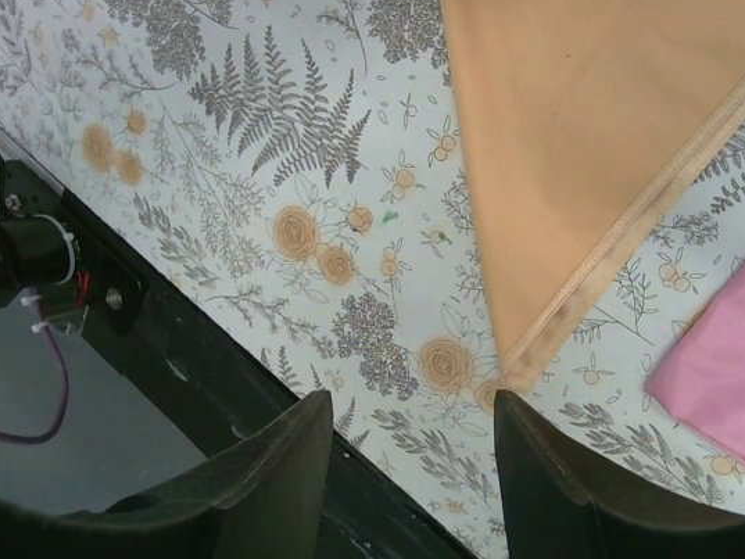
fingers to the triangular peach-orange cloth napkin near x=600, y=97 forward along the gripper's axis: 0.205 m
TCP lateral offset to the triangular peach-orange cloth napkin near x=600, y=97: 0.100 m right
